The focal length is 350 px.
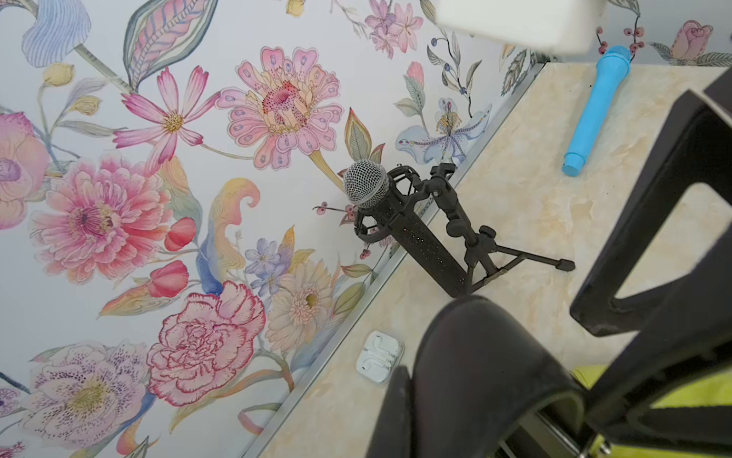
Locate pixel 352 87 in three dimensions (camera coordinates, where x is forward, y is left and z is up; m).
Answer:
(0.492, 0.016, 0.186)

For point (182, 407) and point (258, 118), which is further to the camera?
point (182, 407)

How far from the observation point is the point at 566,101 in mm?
566

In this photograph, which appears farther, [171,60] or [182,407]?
[182,407]

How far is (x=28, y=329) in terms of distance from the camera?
39.9 centimetres

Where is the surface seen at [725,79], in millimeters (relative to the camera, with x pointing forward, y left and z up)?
(79, -95, 37)

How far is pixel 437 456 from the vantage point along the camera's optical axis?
6.8cm

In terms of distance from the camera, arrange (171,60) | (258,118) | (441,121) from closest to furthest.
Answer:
(171,60), (258,118), (441,121)

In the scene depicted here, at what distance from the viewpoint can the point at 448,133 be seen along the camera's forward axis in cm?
61.9

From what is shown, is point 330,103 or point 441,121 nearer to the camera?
point 330,103

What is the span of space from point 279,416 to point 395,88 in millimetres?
495

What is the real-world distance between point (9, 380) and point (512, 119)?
724mm

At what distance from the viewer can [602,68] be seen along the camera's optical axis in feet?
1.664

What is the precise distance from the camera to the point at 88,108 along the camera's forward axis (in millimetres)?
363

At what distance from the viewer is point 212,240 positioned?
460mm

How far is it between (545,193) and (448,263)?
192mm

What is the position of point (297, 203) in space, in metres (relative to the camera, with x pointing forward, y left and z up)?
(0.503, 0.090, 0.035)

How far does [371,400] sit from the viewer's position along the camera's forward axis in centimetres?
49.0

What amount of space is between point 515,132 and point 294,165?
1.277 feet

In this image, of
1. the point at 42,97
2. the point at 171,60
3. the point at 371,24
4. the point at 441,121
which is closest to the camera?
the point at 42,97

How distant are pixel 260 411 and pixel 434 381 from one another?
57.5 centimetres

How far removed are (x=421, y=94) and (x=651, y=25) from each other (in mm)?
404

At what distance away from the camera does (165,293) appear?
0.452 metres
